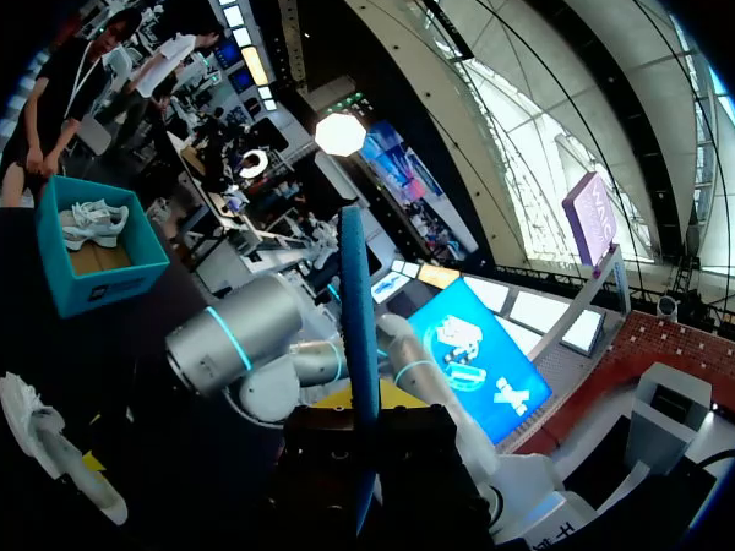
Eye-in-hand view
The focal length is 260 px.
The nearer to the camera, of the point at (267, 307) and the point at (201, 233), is the point at (267, 307).
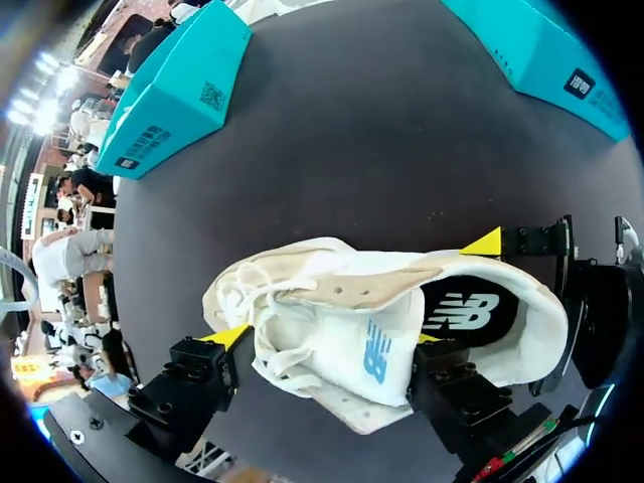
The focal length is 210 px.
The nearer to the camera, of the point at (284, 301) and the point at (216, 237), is the point at (284, 301).
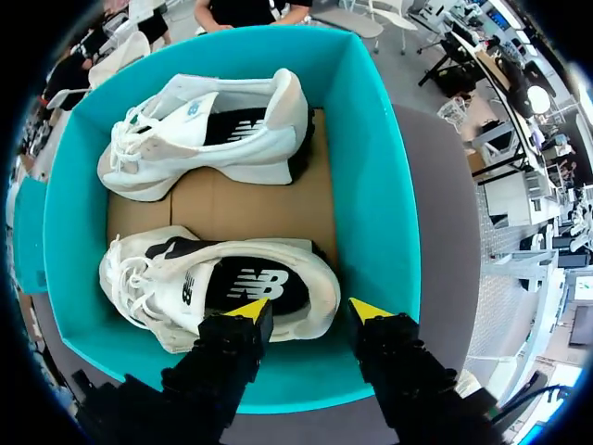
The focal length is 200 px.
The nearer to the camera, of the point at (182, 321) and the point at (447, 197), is the point at (182, 321).
